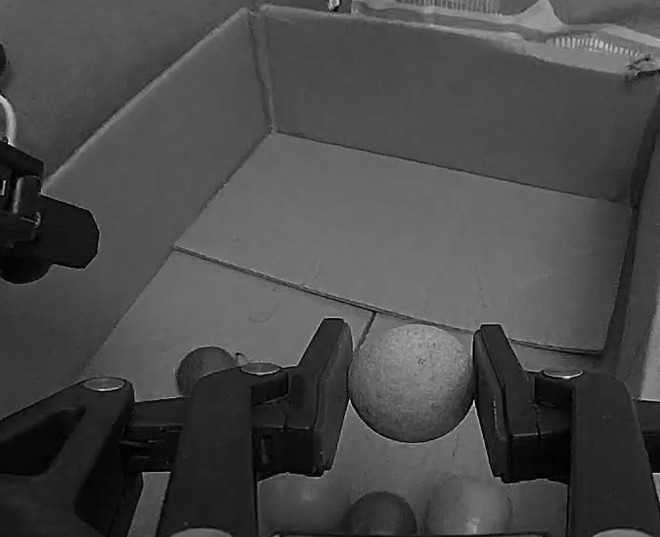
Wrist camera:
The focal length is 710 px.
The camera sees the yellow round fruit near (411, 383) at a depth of 13 centimeters.
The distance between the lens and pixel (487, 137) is 44 centimeters.
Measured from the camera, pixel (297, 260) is 43 centimeters away.
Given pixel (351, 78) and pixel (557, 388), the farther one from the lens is pixel (351, 78).
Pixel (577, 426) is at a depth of 8 centimeters.
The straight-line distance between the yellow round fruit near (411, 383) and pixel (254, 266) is 30 centimeters.
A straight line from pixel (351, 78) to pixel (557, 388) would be 39 centimeters long.
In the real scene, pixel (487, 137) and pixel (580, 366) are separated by 17 centimeters, point to point.
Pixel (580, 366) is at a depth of 35 centimeters.
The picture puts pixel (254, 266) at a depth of 43 centimeters.
